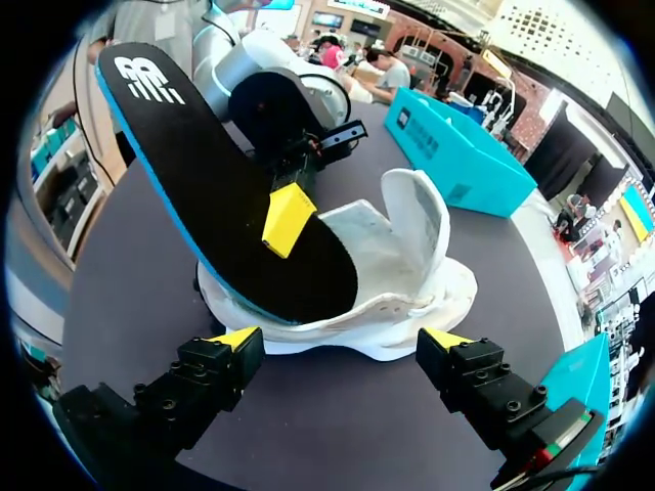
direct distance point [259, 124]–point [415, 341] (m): 0.24
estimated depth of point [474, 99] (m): 4.07
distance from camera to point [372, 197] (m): 0.35
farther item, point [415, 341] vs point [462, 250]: point [462, 250]
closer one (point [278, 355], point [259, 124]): point [259, 124]
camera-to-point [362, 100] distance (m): 1.54
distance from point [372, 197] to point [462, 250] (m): 0.18
